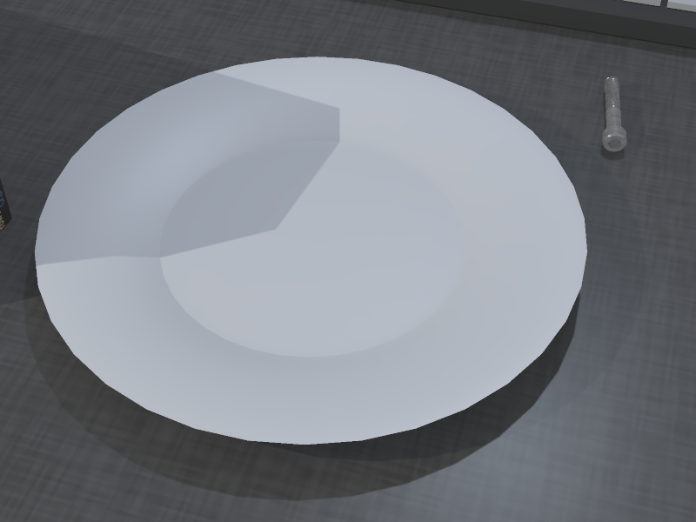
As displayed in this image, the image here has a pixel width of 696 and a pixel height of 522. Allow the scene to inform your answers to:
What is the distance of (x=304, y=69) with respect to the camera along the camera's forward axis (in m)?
0.466

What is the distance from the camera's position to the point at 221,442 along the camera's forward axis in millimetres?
353

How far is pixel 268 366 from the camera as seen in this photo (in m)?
0.365

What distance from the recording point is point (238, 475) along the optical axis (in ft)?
1.132

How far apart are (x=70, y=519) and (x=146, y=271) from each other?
0.096 m

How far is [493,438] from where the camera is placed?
35.4cm

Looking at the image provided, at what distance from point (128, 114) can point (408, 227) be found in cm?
12.1

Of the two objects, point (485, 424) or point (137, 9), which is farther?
point (137, 9)

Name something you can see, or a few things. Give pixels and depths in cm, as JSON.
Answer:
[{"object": "plate", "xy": [311, 250], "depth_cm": 40.6}]

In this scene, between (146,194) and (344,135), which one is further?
(344,135)

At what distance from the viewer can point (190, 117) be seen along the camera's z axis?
44.7 centimetres

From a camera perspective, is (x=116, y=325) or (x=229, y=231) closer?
(x=116, y=325)

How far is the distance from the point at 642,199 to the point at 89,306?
0.209 meters

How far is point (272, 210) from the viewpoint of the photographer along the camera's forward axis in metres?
0.421

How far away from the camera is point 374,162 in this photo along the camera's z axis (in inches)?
17.31

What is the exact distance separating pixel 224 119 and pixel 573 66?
0.155 m

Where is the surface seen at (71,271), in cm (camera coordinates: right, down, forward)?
(-9.4, 0.4, 38.7)

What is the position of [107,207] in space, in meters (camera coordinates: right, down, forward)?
(-0.088, -0.019, 0.412)
